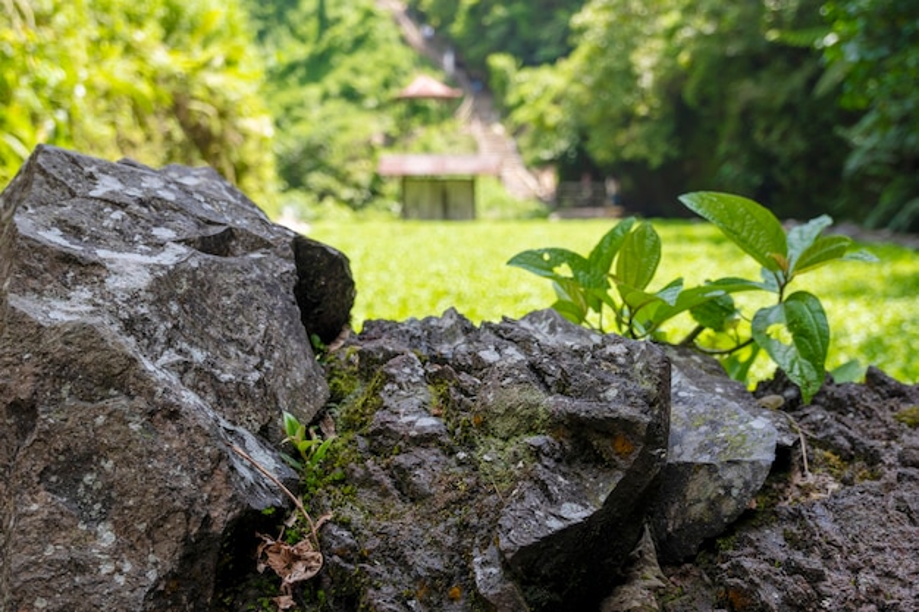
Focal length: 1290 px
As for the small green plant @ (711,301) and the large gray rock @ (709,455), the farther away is the small green plant.
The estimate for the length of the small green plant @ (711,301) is 0.4m.
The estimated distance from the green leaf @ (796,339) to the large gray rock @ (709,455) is 0.2m.
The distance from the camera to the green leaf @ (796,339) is 1.4m.
